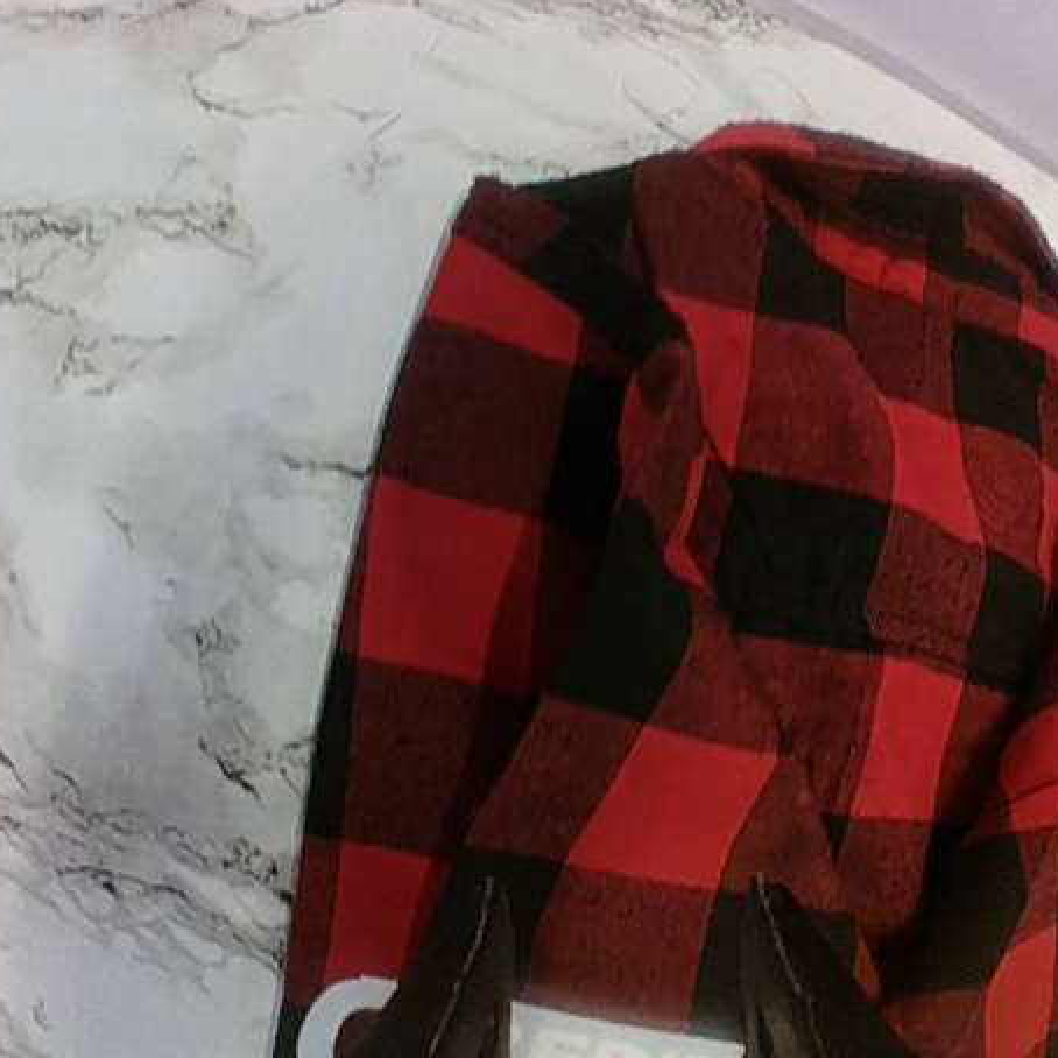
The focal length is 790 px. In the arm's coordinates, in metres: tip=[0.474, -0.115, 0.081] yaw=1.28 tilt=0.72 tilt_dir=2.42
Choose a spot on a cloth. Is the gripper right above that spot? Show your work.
Cloth: pixel (770, 567)
Spot straight below the gripper: (537, 849)
Offset right in the image ≈ 0.060 m
Offset up in the image ≈ 0.059 m
Image right, in the arm's axes = (cos(yaw), sin(yaw)) = (cos(1.28), sin(1.28)) = (0.287, 0.958)
Image up, in the arm's axes = (-sin(yaw), cos(yaw)) = (-0.958, 0.287)
Move = offset right * image right + offset up * image up = 0.060 * (0.287, 0.958) + 0.059 * (-0.958, 0.287) = (-0.039, 0.074) m
Goal = tip + move = (0.474, -0.115) + (-0.039, 0.074) = (0.435, -0.041) m
Length of the move = sqrt((-0.039)^2 + 0.074^2) = 0.084 m
Lined up (within 0.02 m)? 0.084 >= 0.02, so no
